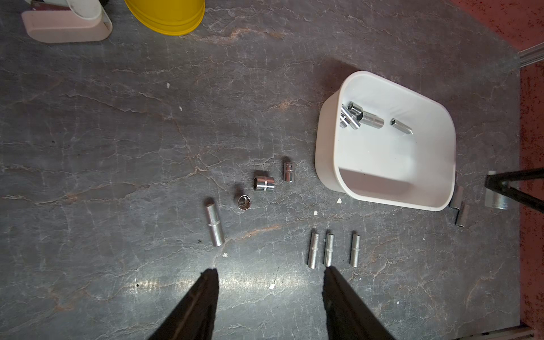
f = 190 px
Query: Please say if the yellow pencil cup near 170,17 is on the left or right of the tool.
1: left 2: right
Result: 1
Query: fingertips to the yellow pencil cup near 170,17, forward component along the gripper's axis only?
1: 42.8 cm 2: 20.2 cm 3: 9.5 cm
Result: 2
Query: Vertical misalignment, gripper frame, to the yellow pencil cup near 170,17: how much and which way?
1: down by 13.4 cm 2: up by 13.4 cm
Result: 2
